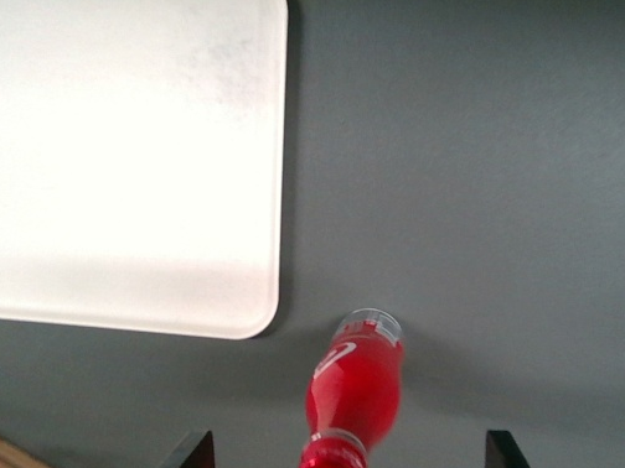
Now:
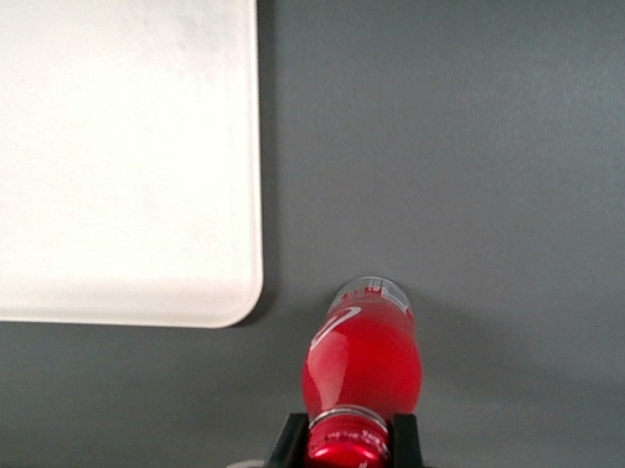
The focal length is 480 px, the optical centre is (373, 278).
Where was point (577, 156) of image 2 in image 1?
[549, 214]
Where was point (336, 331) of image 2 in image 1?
[335, 364]
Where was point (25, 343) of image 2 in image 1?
[69, 342]
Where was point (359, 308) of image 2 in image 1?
[354, 345]
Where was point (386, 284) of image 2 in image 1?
[382, 316]
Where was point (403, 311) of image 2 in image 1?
[393, 344]
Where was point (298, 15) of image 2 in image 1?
[320, 81]
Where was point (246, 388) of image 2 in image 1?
[257, 391]
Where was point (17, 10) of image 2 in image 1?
[82, 62]
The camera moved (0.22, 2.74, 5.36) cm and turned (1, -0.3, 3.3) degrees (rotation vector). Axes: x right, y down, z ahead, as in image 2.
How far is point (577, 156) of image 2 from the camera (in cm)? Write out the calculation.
In image 1: (549, 214)
Lens distortion: small
Without the rotation = (549, 214) rotated by (-1, 0.3, -3.3) degrees = (548, 212)
Shift in y = 212 − 156 = 56 px
Pixels from centre = 212 − 278 = -66 px
Depth = (focal length × move down − pixels from centre × move ahead) / shift = (480 × 2.74 − (-66) × 5.36) / 56 = (1315.2 − (-353.76)) / 56 = 1668.96 / 56 = 29.8 cm
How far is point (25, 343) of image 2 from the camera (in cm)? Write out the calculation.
In image 1: (69, 342)
Lens distortion: small
Without the rotation = (69, 342) rotated by (-1, 0.3, -3.3) degrees = (76, 368)
Shift in x = 76 − 25 = 51 px
Pixels from centre = 76 − 373 = -297 px
Depth = (focal length × move right − pixels from centre × move ahead) / shift = (480 × 0.22 − (-297) × 5.36) / 51 = (105.6 − (-1591.92)) / 51 = 1697.52 / 51 = 33.3 cm
